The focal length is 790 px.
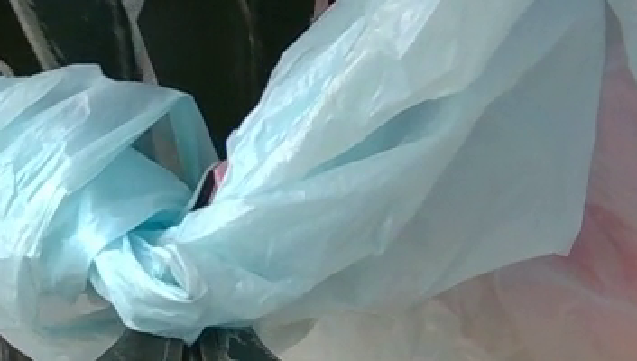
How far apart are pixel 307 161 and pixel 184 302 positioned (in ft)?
0.080

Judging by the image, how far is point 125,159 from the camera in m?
0.114

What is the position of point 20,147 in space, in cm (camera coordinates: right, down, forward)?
(-4.3, -0.5, 10.8)

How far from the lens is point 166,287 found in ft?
0.336

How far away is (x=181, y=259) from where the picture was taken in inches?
3.99

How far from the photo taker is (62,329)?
0.372 feet

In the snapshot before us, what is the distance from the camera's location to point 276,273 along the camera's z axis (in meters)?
0.106

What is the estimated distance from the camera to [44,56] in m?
0.122

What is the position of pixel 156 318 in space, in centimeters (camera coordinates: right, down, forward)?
(-2.2, 1.9, 10.4)

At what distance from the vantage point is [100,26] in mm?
122

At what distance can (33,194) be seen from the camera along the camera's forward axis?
10.7 centimetres

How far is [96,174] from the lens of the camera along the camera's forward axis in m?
0.108

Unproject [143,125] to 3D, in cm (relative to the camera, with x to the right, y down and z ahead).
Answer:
(-2.6, -0.8, 11.4)
